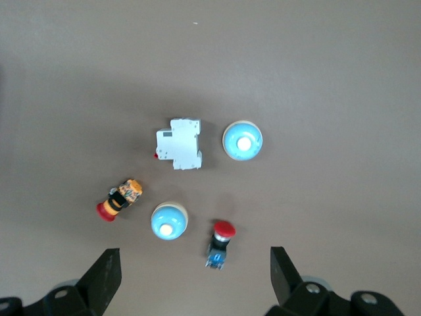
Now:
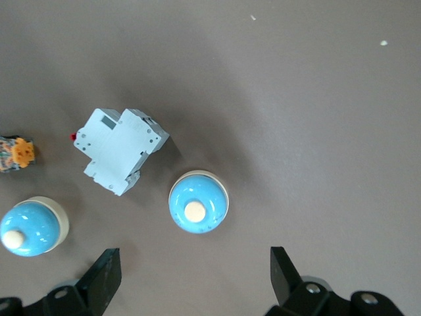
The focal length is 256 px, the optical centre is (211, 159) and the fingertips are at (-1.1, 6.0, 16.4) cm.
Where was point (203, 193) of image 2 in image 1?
[241, 132]
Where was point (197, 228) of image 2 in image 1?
[251, 151]
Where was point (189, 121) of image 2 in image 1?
[204, 102]
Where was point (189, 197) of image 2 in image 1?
[235, 139]
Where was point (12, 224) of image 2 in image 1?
[158, 224]
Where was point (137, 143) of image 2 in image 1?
[189, 133]
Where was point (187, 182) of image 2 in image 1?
[228, 134]
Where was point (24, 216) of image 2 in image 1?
[160, 217]
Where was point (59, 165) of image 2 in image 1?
[156, 180]
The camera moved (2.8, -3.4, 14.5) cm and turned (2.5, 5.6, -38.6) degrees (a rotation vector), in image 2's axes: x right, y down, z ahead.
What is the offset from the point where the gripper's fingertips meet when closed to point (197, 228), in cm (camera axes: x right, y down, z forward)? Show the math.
In image 1: (251, 151)
Lens distortion: small
With the camera's turn undone = (251, 151) rotated by (-2.5, -5.6, 38.6) degrees = (220, 180)
Disparity in y = 180 - 228 = -48 px
Pixels from centre = 180 - 159 = 21 px
Depth = (focal length × move down - pixels from centre × move ahead) / disparity = (256 × (-3.4) - 21 × 14.5) / (-48) = (-870.4 - 304.5) / (-48) = -1174.9 / (-48) = 24.5 cm
Right of the camera = (x - centre x) × depth / focal length = (197 - 211) × 24.5 / 256 = -1.3 cm
Down from the camera = (y - centre y) × depth / focal length = (228 - 159) × 24.5 / 256 = 6.6 cm
From the fingertips = (right, down, depth) - fingertips = (-1.3, 6.6, 24.5) - (-1.1, 6.0, 16.4) = (-0.2, 0.6, 8.1) cm
Is that point where the fingertips would close? no
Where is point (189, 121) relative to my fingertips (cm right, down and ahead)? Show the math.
In image 1: (204, 102)
Lens distortion: small
With the camera's turn undone = (204, 102) rotated by (-2.5, -5.6, 38.6) degrees = (214, 113)
Disparity in x = 214 - 189 = 25 px
Pixels from centre = 214 - 211 = 3 px
Depth = (focal length × move right - pixels from centre × move ahead) / disparity = (256 × 2.8 - 3 × 14.5) / 25 = (716.8 - 43.5) / 25 = 673.3 / 25 = 26.9 cm
Right of the camera = (x - centre x) × depth / focal length = (189 - 211) × 26.9 / 256 = -2.3 cm
Down from the camera = (y - centre y) × depth / focal length = (121 - 159) × 26.9 / 256 = -4.0 cm
From the fingertips = (right, down, depth) - fingertips = (-2.3, -4.0, 26.9) - (-1.1, 6.0, 16.4) = (-1.2, -10.0, 10.5) cm
Is that point where the fingertips would close? no
